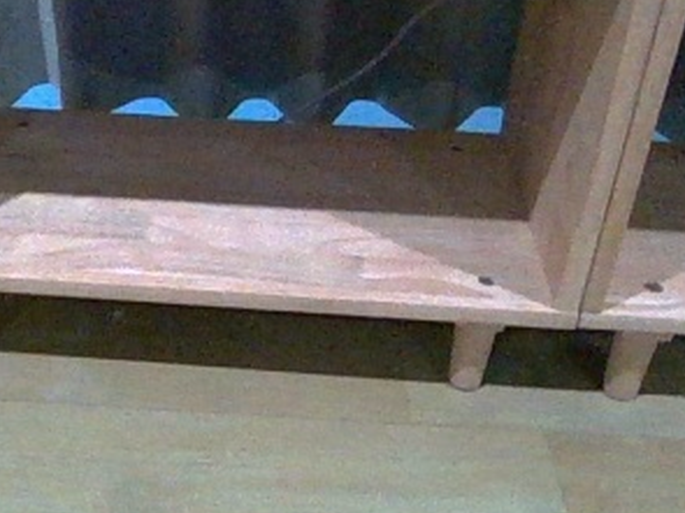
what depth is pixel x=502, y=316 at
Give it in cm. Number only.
77.2
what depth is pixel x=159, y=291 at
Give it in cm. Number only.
76.4
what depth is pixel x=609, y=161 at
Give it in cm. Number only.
68.3
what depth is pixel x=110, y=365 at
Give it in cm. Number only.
83.3
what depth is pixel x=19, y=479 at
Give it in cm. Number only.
73.1
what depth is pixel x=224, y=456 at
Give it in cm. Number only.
77.1
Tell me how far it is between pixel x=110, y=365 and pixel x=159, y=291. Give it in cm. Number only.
11.4
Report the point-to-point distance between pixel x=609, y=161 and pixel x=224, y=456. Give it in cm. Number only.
38.1
